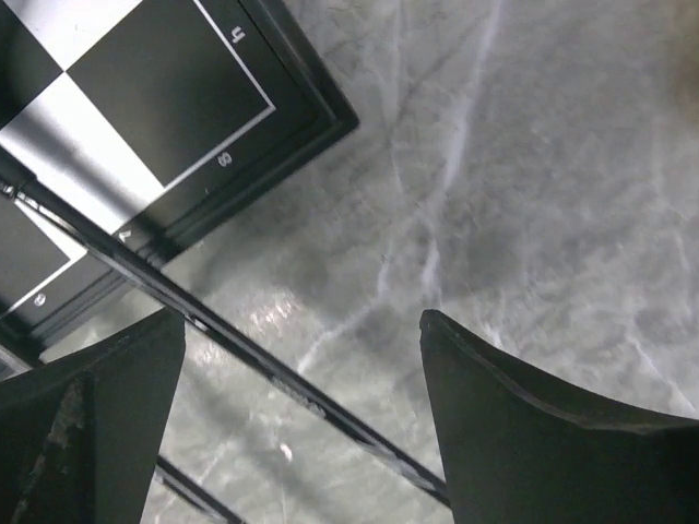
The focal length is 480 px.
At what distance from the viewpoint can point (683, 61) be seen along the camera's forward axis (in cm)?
13.4

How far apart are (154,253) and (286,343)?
0.06 metres

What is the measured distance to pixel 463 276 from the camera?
158 mm

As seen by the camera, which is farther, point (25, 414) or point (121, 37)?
point (121, 37)

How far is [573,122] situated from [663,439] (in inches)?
4.49

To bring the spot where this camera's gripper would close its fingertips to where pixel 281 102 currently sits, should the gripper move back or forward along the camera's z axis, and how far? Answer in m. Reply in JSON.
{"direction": "back", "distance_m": 0.035}

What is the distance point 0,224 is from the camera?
122 mm

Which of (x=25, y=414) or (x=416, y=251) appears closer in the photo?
(x=25, y=414)

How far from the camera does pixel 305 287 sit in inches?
6.18

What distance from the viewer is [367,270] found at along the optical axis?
15.5 centimetres

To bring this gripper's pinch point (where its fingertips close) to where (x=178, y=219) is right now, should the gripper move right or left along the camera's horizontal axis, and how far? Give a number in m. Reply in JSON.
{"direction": "left", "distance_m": 0.030}

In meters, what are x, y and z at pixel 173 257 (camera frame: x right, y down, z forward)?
(-0.049, -0.001, 0.128)

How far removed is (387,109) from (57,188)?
92 mm

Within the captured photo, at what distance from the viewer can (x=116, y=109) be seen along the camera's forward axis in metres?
0.11

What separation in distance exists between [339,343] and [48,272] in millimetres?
94

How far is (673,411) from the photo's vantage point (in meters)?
0.18

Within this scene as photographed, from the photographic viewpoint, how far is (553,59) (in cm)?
13.2

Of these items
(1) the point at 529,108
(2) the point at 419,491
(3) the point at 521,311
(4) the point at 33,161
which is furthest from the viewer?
(2) the point at 419,491

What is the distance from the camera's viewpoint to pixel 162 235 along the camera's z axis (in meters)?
0.13

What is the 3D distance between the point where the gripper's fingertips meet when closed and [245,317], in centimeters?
2.3

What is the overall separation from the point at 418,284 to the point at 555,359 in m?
0.06

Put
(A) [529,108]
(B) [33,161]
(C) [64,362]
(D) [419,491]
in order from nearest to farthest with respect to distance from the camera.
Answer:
1. (C) [64,362]
2. (B) [33,161]
3. (A) [529,108]
4. (D) [419,491]

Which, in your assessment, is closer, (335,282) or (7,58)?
(7,58)

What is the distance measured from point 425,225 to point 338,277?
0.03 meters

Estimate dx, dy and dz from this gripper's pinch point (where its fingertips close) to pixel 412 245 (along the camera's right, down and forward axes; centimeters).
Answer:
(3.6, -2.3, 0.4)

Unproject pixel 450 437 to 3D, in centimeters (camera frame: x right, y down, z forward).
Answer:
(2.4, 4.2, 11.6)

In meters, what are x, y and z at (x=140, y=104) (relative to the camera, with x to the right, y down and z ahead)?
(-0.051, -0.039, 0.112)
